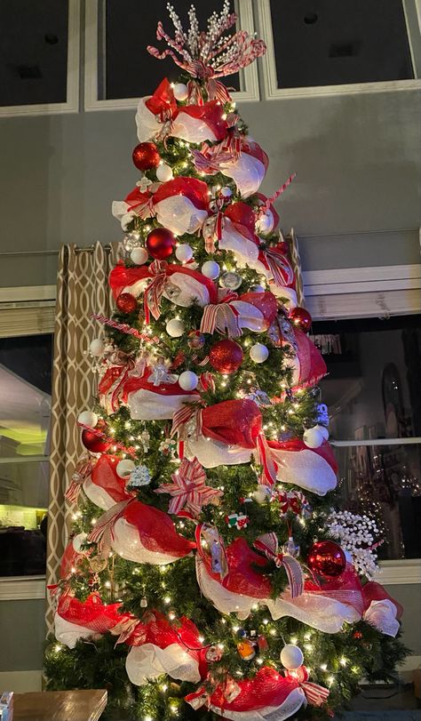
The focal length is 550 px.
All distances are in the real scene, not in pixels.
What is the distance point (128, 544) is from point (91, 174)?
2.26 meters

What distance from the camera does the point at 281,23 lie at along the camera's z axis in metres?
3.28

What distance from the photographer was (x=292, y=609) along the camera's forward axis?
1.37 metres

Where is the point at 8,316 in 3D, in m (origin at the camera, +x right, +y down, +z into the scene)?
(-1.06, -0.23, 2.91)

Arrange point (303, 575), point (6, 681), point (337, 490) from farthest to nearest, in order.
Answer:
1. point (6, 681)
2. point (337, 490)
3. point (303, 575)

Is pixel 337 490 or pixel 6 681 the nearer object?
pixel 337 490

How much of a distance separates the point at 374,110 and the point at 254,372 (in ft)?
7.18

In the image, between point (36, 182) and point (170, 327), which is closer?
point (170, 327)

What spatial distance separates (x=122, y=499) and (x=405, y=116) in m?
2.67

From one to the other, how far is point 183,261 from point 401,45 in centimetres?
249

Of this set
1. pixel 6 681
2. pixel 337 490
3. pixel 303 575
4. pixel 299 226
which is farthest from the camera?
pixel 299 226

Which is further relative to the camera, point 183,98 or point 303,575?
point 183,98

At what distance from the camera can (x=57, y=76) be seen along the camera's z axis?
3248 millimetres

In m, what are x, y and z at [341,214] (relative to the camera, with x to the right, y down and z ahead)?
(0.70, -0.78, 2.98)

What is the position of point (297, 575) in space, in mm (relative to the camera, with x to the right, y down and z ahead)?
(213, 524, 1354)

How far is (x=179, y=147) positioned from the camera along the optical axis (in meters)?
1.90

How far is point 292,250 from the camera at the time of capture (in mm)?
2818

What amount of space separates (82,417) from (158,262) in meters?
0.55

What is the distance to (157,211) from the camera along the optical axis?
1.75 metres

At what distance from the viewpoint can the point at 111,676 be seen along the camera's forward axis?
60.1 inches

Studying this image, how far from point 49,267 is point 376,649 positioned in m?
2.33

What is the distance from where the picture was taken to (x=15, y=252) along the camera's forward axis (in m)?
2.96

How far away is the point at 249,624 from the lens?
146 cm
